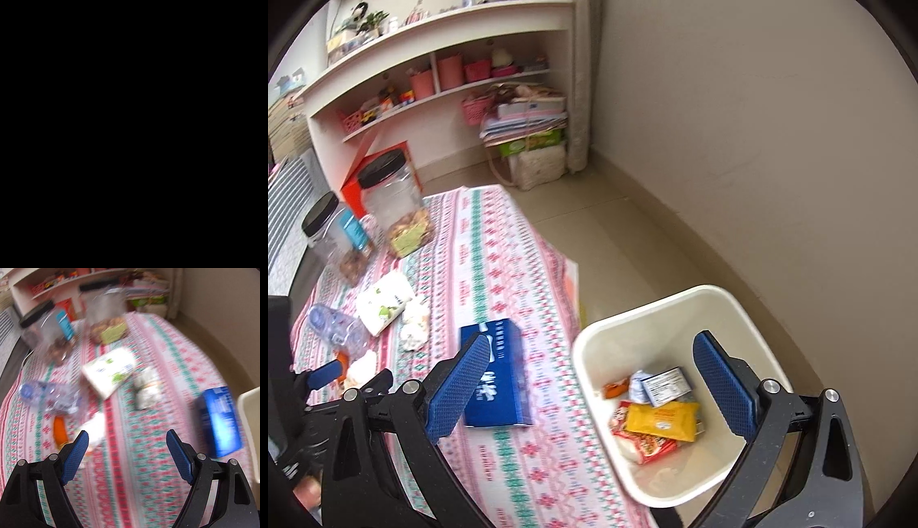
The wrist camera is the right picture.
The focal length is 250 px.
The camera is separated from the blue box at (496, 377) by 19.6 centimetres.
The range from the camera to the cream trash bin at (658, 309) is 29.8 centimetres.
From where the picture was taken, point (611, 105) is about 79.1 centimetres away.
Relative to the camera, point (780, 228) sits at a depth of 40.9 centimetres.
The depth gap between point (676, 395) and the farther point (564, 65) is 32.2 centimetres.
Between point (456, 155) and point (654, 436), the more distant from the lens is point (456, 155).
